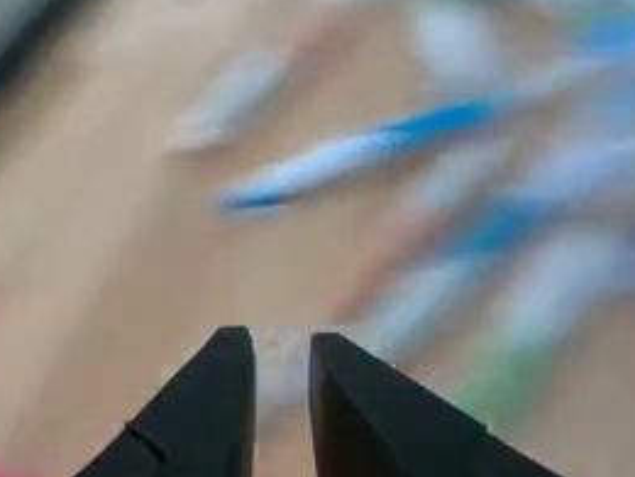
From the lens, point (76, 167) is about 31.4 cm away.
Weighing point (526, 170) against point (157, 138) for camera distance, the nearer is point (526, 170).
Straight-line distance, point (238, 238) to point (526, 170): 9.7 cm.
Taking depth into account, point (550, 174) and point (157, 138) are 15.0 cm apart.
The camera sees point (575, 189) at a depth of 25.3 cm.
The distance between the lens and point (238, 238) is 27.3 cm.
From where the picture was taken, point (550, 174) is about 25.9 cm away.
